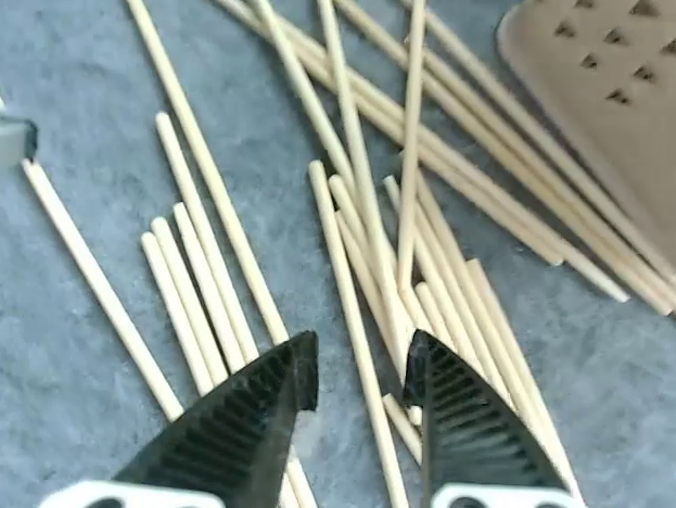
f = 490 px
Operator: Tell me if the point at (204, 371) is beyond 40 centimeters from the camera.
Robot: No.
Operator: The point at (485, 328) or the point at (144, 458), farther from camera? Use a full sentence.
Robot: Of the point at (485, 328) and the point at (144, 458), the one farther from the camera is the point at (485, 328).
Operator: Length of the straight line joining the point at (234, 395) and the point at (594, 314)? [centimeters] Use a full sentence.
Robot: The direct distance between the point at (234, 395) and the point at (594, 314) works out to 15.2 centimeters.
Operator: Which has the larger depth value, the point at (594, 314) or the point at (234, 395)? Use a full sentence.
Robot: Between the point at (594, 314) and the point at (234, 395), the more distant from the lens is the point at (594, 314).
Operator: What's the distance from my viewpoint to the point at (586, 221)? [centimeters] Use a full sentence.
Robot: The distance between the lens and the point at (586, 221) is 19.4 centimeters.
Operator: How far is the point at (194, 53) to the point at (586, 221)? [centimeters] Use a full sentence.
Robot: A string stretched from the point at (194, 53) to the point at (586, 221) would measure 17.4 centimeters.
